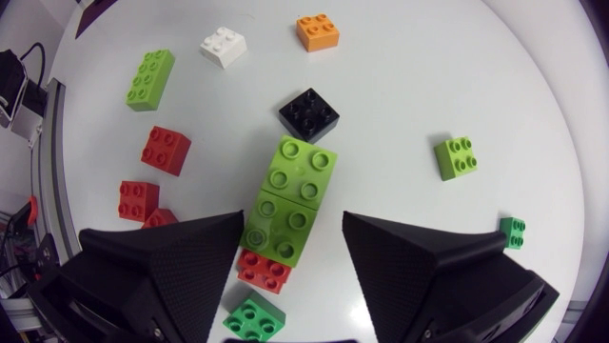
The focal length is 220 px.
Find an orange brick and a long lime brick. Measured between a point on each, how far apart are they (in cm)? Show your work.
Orange brick: pixel (316, 30), depth ≈ 17.0 cm
Long lime brick: pixel (301, 167), depth ≈ 10.9 cm
Gap across the image ≈ 12.2 cm
Depth gap = 17.0 - 10.9 = 6.1 cm
Straight-line distance = sqrt(gap across the image^2 + depth gap^2) = sqrt(12.2^2 + 6.1^2) = 13.6 cm
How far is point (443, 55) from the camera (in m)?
0.192
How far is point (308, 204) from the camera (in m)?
0.105
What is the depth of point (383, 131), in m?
0.166
